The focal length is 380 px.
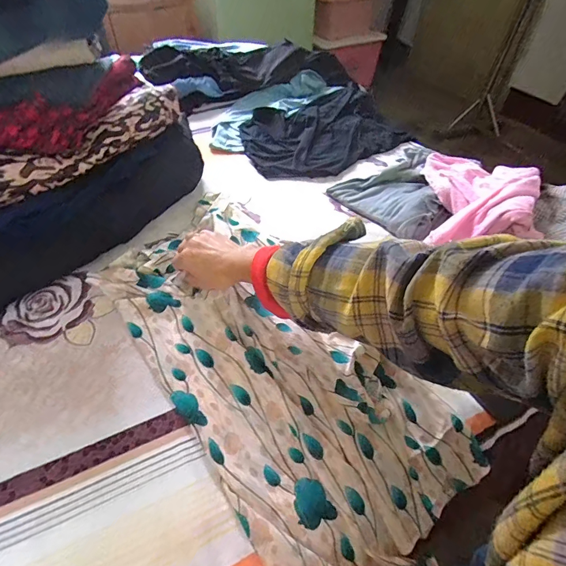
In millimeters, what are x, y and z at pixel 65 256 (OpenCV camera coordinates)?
(-360, -44, 625)

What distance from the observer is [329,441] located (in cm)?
43.6

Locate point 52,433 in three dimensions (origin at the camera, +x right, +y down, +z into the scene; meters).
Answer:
(-0.262, 0.171, 0.427)

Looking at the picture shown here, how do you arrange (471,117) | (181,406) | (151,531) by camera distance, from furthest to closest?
(471,117) → (181,406) → (151,531)

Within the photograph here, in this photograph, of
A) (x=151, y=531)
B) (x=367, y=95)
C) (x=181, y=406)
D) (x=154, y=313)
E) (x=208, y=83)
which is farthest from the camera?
(x=367, y=95)

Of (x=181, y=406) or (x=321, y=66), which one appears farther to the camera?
(x=321, y=66)

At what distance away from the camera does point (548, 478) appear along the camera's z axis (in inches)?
8.52

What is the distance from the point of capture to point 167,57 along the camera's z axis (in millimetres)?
1013

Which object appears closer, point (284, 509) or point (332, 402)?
point (284, 509)

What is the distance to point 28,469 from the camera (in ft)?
1.322

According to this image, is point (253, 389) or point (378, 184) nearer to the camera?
point (253, 389)

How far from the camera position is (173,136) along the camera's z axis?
2.281 ft

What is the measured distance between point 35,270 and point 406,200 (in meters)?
0.641

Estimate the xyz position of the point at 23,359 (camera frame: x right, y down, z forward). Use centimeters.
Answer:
(-34.4, 10.1, 50.0)

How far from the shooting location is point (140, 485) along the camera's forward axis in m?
0.405

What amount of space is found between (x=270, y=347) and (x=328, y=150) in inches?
22.38

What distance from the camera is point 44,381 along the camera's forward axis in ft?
1.551

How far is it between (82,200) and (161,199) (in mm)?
129

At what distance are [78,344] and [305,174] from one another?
550mm

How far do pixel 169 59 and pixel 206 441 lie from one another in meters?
1.000

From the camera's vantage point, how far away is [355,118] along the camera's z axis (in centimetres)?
101.4

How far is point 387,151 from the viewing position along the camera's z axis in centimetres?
93.0

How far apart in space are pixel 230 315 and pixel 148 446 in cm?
18.7
